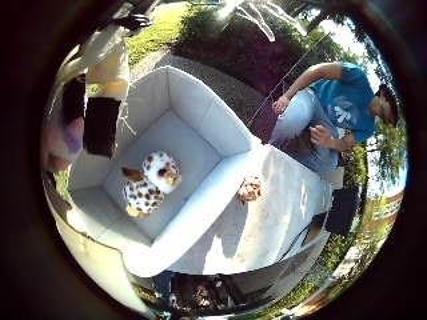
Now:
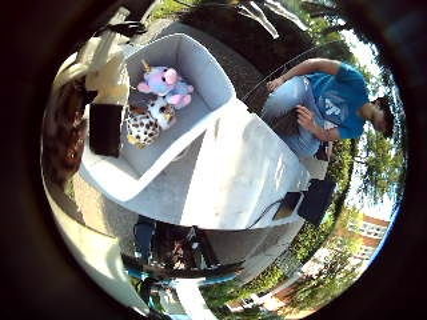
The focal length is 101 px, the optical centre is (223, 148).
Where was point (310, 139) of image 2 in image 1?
[328, 154]
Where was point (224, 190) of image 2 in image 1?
[249, 237]
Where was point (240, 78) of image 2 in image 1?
[241, 102]
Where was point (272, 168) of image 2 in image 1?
[297, 198]
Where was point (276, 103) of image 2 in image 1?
[288, 126]
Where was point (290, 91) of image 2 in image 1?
[300, 110]
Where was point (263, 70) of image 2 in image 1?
[262, 89]
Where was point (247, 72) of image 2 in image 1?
[247, 95]
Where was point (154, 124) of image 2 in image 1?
[155, 191]
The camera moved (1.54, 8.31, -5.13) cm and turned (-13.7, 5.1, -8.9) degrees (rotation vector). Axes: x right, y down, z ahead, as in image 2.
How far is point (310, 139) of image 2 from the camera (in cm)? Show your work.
Same point in image 1: (328, 154)
Lens distortion: too large to triangulate
Depth by eye ~ 56.3 cm
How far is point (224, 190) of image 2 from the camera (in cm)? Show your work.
Same point in image 1: (249, 237)
Lens distortion: too large to triangulate
Depth by eye ~ 40.9 cm
